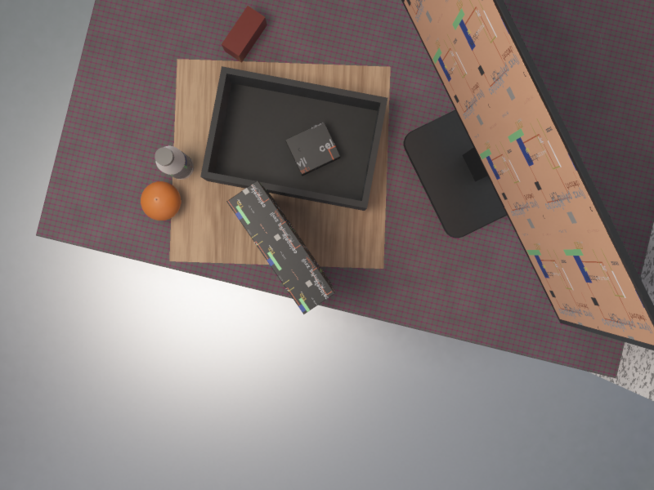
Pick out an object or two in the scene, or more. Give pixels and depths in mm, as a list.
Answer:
- box (281, 247): 1023 mm
- monitor (520, 169): 996 mm

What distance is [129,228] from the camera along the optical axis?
1314mm

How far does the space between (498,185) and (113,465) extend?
1.35 metres

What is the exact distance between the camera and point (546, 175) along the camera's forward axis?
2.975ft

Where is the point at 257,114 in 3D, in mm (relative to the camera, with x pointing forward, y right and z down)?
(1314, -131, -244)

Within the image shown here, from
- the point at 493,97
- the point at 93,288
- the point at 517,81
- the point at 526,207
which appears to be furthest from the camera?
the point at 93,288

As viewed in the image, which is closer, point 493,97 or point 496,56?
point 496,56

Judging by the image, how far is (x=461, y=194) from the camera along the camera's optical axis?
1.31 metres

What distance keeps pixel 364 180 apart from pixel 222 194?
266 mm

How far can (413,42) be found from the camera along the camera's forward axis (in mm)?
1321

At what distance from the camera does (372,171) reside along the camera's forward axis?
124.2 cm

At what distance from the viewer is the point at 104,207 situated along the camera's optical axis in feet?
4.31

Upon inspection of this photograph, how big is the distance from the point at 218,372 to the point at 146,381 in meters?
0.20

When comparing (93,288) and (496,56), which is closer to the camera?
(496,56)

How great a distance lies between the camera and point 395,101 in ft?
4.33

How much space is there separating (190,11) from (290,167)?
1.150 ft

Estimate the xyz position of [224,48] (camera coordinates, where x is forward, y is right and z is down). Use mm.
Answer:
(1293, -189, -363)

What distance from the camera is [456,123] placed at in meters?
1.31
